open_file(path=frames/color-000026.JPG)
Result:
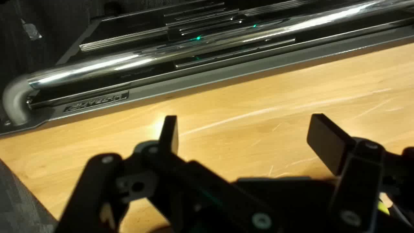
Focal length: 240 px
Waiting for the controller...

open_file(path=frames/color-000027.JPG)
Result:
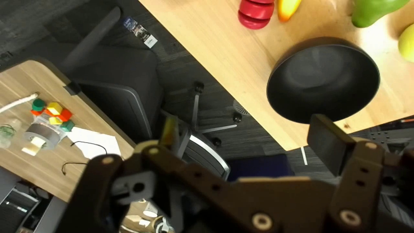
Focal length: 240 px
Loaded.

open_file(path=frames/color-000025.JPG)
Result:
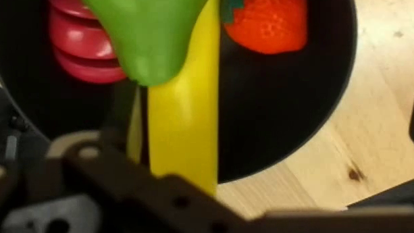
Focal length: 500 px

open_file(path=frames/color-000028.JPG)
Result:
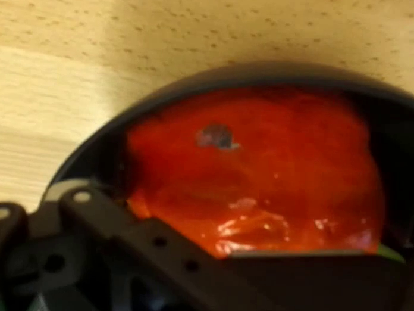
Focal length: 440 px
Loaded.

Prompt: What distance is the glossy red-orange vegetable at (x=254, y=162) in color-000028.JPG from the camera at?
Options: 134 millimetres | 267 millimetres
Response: 134 millimetres

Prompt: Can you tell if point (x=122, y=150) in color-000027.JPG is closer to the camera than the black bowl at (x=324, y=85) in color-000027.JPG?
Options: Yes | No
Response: No

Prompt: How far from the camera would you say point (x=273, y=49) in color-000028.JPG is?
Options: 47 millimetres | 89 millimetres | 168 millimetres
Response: 168 millimetres

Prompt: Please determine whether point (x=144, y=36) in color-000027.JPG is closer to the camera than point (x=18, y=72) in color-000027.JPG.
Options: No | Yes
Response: No

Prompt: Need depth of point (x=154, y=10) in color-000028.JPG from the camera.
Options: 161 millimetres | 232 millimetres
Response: 161 millimetres

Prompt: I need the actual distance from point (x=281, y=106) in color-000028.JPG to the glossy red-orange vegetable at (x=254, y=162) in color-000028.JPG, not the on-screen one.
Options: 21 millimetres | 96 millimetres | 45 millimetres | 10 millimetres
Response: 21 millimetres

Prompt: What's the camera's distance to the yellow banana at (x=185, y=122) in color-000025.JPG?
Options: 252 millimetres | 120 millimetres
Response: 252 millimetres

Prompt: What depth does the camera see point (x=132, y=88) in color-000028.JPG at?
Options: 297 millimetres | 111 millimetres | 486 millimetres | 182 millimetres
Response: 182 millimetres

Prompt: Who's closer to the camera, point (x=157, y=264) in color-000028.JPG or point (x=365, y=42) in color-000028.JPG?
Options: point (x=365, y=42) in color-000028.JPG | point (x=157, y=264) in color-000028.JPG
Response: point (x=157, y=264) in color-000028.JPG

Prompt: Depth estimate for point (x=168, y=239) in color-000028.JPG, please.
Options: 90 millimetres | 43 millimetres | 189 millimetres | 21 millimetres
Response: 90 millimetres

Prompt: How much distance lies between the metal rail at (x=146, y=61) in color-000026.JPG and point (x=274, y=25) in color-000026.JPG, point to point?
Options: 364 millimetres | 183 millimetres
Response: 183 millimetres

